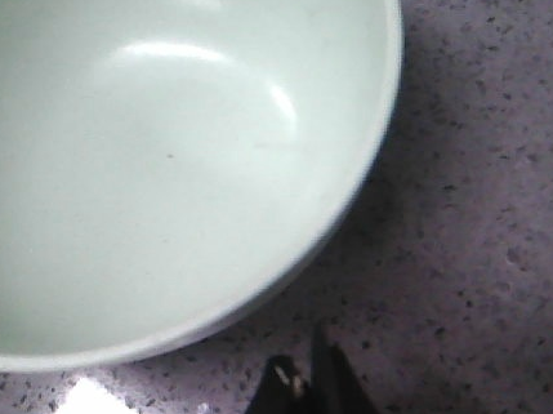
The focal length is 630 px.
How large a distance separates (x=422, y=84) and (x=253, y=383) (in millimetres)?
95

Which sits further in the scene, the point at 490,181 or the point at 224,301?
the point at 490,181

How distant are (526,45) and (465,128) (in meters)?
0.031

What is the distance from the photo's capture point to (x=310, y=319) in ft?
0.521

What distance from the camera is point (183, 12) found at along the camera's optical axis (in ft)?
0.641

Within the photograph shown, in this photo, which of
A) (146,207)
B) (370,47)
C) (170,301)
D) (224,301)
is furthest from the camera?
(146,207)

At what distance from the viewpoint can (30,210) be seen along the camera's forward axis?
6.92 inches

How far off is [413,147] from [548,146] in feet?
0.115

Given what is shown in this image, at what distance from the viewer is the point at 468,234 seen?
16.0 cm

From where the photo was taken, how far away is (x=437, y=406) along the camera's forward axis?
144 mm

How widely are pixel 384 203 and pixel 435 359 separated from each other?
43 mm

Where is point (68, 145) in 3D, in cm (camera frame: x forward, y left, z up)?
(18.7, 6.0, 1.8)

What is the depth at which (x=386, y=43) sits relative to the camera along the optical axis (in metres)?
0.121

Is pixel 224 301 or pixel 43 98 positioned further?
pixel 43 98

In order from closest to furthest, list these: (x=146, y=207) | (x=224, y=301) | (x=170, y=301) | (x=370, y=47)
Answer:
(x=224, y=301), (x=370, y=47), (x=170, y=301), (x=146, y=207)

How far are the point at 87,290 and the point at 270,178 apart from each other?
0.056 metres

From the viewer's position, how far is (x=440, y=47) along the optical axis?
184mm

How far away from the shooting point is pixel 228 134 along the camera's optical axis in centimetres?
18.3

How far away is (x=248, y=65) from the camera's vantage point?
189 mm

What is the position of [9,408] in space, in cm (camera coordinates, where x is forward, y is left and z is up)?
(16.5, 6.8, -5.2)

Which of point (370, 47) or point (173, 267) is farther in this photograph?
point (173, 267)

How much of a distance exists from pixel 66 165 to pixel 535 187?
0.129 m

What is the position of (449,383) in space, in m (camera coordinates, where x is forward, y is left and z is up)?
(0.146, -0.041, -0.042)
